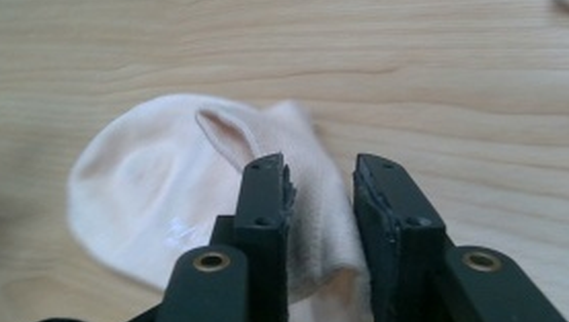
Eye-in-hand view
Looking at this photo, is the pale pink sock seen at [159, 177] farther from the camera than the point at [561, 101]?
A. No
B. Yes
B
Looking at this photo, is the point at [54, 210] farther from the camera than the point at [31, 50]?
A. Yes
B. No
B
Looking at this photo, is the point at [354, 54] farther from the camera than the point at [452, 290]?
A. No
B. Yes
B
